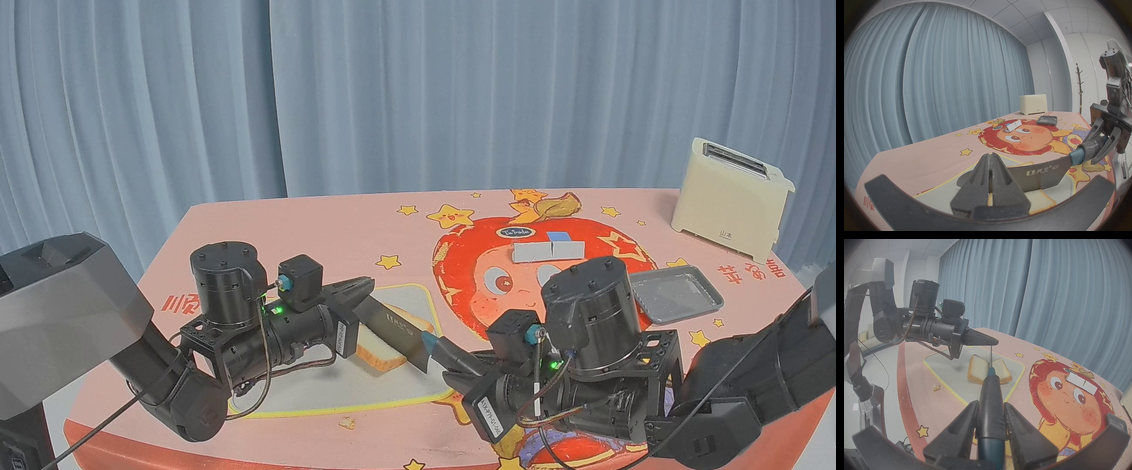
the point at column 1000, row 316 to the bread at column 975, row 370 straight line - 1080 mm
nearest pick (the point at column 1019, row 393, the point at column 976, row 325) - the point at column 1019, row 393
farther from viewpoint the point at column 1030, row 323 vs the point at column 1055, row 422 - the point at column 1030, row 323
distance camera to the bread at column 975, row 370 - 176 mm
